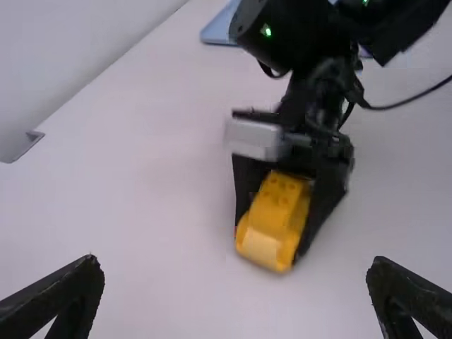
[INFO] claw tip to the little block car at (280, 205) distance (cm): 14.8
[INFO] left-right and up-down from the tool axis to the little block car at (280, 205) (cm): right 4.1 and down 5.7
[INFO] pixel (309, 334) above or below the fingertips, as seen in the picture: below
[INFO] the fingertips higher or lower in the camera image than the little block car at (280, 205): lower
